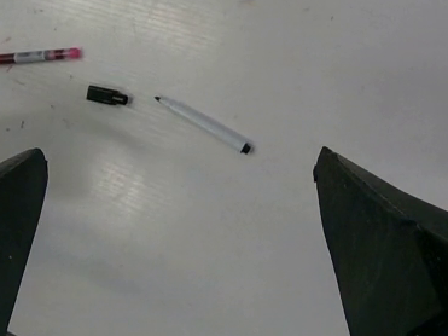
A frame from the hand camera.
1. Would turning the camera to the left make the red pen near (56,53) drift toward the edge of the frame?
No.
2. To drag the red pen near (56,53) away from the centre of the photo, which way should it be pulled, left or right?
Left.
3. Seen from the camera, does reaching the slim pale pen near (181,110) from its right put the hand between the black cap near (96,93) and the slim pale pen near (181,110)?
No.
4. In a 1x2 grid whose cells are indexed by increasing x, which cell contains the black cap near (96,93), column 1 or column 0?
Column 0.
